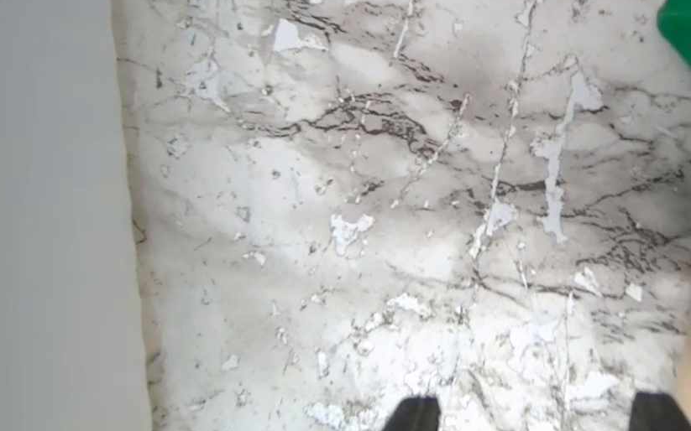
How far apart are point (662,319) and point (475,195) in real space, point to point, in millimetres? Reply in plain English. A straight line from point (662,319) to point (475,195) would be 60 mm long.
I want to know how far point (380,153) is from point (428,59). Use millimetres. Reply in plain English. Going straight from point (380,153) to point (428,59) covers 29 mm.
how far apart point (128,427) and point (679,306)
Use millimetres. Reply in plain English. The 3D distance between point (128,427) and point (679,306) comes to 165 mm.
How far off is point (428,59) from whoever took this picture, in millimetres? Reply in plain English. The estimated depth of point (428,59) from the camera is 158 mm.
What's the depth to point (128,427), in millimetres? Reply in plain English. Along the camera's viewing axis, point (128,427) is 206 mm out.
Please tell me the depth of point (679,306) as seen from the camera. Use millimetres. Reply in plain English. The estimated depth of point (679,306) from the camera is 138 mm.
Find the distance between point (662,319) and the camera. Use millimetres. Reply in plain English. The camera's distance to point (662,319) comes out to 140 mm.
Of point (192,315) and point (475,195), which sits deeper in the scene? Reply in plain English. Depth comparison of point (192,315) and point (475,195): the farther is point (192,315).
